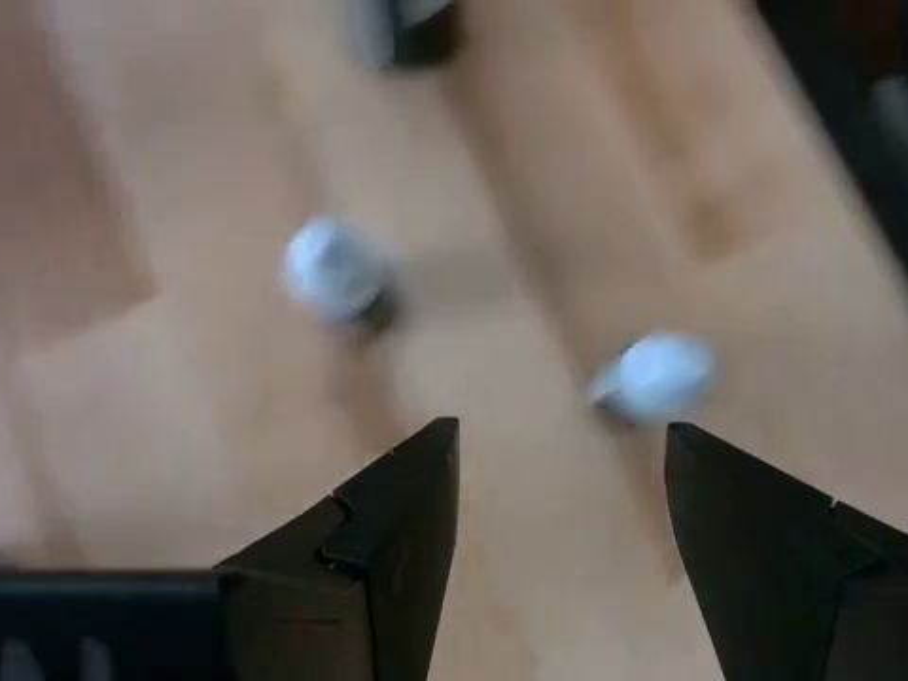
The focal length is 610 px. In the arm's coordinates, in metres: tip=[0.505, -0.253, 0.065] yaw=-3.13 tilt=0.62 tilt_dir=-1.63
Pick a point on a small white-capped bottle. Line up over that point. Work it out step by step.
Small white-capped bottle: pixel (655, 384)
Where the gripper would land: (551, 470)
Error right in the image: about 0.016 m
Error up in the image: about 0.013 m
Image right, in the arm's axes = (cos(yaw), sin(yaw)) = (cos(-3.13), sin(-3.13)) = (-1.000, -0.012)
Image up, in the arm's axes = (-sin(yaw), cos(yaw)) = (0.012, -1.000)
Move = error right * image right + error up * image up = 0.016 * (-1.000, -0.012) + 0.013 * (0.012, -1.000) = (-0.016, -0.013) m
New position = tip + move = (0.505, -0.253) + (-0.016, -0.013) = (0.489, -0.266) m
Length of the move = sqrt((-0.016)^2 + (-0.013)^2) = 0.021 m
Lined up already (within 0.02 m)? 0.021 >= 0.02, so no
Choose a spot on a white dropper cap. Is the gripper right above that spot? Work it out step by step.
White dropper cap: pixel (335, 271)
Where the gripper would land: (551, 470)
Error right in the image: about -0.045 m
Error up in the image: about 0.034 m
Image right, in the arm's axes = (cos(yaw), sin(yaw)) = (cos(-3.13), sin(-3.13)) = (-1.000, -0.012)
Image up, in the arm's axes = (-sin(yaw), cos(yaw)) = (0.012, -1.000)
Move = error right * image right + error up * image up = -0.045 * (-1.000, -0.012) + 0.034 * (0.012, -1.000) = (0.045, -0.033) m
New position = tip + move = (0.505, -0.253) + (0.045, -0.033) = (0.550, -0.286) m
Length of the move = sqrt(0.045^2 + (-0.033)^2) = 0.056 m
Lined up (within 0.02 m)? 0.056 >= 0.02, so no
